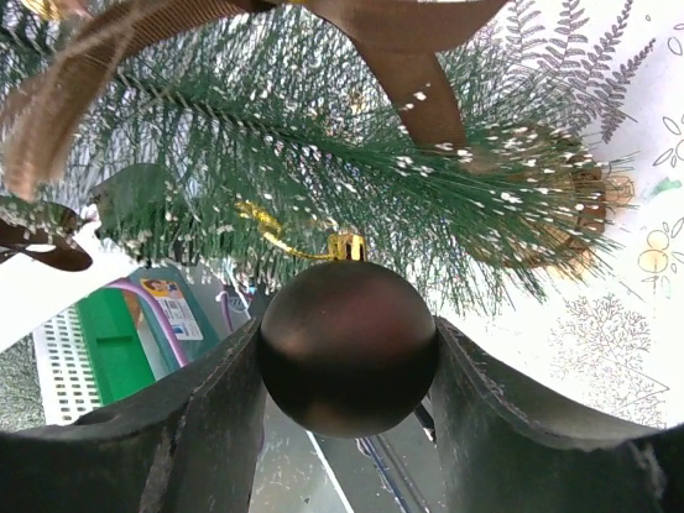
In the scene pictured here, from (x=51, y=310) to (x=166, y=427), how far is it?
1.457 feet

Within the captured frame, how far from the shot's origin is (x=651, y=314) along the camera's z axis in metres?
0.224

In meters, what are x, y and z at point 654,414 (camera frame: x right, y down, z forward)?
(0.148, 0.075, 0.222)

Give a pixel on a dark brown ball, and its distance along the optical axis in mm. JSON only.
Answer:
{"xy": [346, 347], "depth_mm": 117}

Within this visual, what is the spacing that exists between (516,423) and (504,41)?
0.275 meters

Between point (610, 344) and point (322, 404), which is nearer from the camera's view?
point (322, 404)

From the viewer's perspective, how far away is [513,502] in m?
0.066

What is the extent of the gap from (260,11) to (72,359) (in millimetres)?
508

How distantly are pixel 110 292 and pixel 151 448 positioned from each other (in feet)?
2.031

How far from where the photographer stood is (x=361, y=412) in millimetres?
120

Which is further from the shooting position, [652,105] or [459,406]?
[652,105]

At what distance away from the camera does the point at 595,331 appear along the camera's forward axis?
24.5cm

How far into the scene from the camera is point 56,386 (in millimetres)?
467

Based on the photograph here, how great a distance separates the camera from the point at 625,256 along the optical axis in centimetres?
23.4

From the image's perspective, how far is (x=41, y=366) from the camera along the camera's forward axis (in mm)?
478

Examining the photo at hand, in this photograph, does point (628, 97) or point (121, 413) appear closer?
point (121, 413)

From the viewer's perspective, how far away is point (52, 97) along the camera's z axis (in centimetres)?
9.6

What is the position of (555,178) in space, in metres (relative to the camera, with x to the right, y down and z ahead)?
(0.077, -0.028, 0.173)
